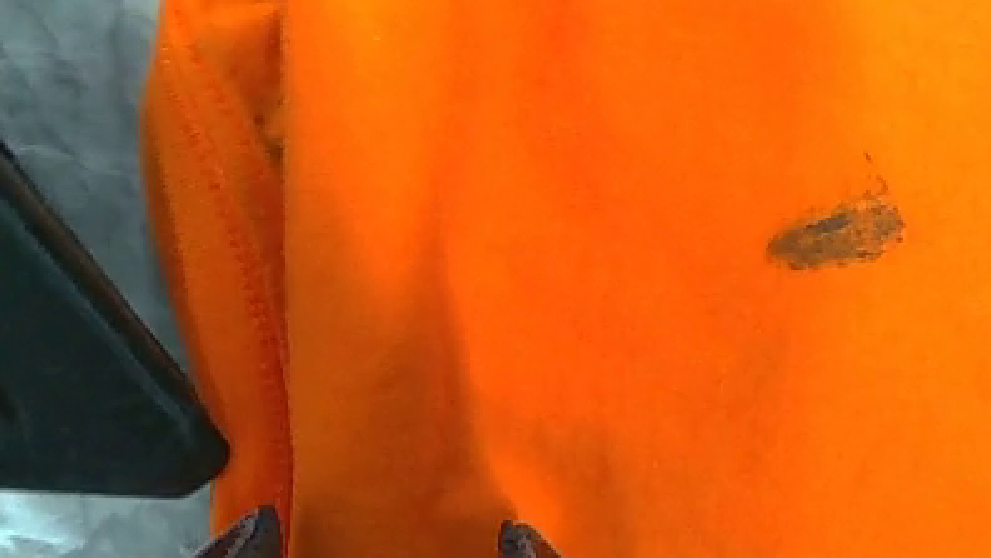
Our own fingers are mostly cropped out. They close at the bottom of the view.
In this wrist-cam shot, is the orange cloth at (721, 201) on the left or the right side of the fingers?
right
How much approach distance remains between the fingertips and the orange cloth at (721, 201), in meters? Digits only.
0.040
